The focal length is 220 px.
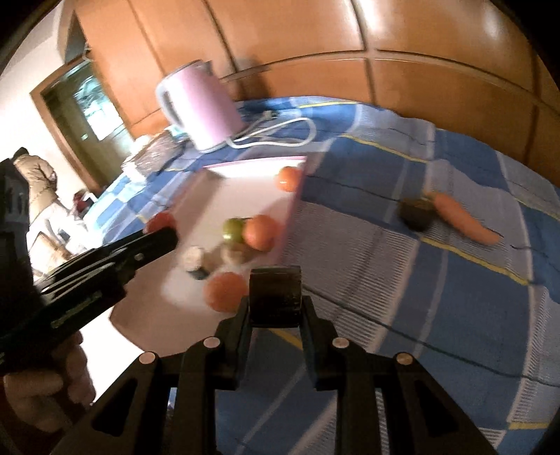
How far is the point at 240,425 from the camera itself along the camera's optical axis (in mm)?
130

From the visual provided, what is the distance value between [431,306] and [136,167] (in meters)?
0.685

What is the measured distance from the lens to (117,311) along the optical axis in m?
0.212

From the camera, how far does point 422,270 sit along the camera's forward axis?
171 millimetres

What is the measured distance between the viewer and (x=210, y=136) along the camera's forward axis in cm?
45.6

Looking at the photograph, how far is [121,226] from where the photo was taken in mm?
416

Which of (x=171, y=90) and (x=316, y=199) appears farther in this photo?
(x=171, y=90)

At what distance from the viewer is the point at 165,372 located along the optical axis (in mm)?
62

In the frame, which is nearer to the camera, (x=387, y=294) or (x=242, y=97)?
(x=387, y=294)

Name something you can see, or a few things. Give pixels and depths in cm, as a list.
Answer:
- dark chunk (275, 296): 10.4 cm
- green fruit (233, 229): 23.0 cm

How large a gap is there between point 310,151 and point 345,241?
0.188 metres

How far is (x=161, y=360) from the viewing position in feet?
0.223

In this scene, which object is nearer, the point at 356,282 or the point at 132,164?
the point at 356,282

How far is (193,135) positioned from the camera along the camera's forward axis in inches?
18.48

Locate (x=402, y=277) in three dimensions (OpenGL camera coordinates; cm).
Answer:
(11.8, -3.1, -17.3)

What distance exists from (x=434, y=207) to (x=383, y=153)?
13.9 cm

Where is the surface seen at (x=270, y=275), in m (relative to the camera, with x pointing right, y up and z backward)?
(-0.003, -0.016, -0.107)

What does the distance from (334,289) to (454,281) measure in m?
0.123
